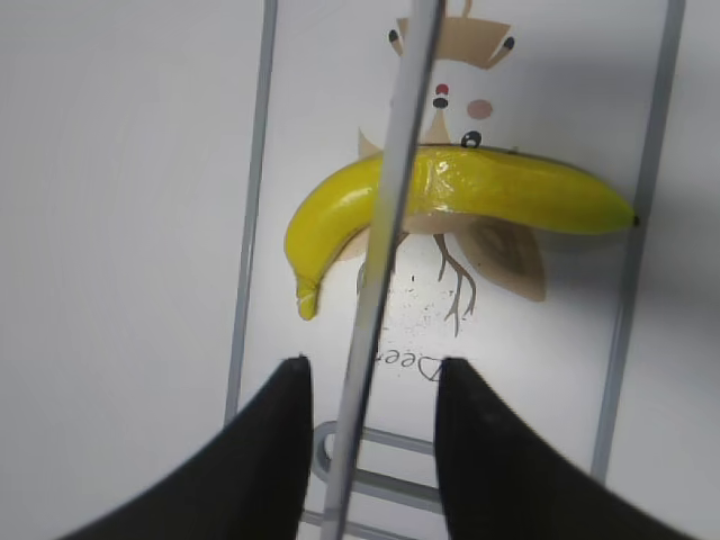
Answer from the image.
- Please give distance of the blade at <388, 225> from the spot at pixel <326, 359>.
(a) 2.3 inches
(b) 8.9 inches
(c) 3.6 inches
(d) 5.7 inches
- c
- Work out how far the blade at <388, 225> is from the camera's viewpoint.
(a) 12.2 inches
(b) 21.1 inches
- a
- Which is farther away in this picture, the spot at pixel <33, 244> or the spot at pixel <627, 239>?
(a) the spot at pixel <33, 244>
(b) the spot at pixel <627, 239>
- a
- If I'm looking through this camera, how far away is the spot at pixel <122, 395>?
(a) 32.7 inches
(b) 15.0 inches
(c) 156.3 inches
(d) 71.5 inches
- b
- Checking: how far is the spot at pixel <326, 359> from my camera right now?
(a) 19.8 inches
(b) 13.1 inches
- b
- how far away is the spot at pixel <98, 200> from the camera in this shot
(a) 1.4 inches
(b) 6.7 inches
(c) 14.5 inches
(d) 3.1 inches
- c
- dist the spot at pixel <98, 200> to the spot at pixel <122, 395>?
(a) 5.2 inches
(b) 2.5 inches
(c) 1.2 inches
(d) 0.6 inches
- a
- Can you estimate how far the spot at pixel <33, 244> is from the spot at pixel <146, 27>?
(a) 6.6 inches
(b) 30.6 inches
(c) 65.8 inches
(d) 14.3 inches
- a
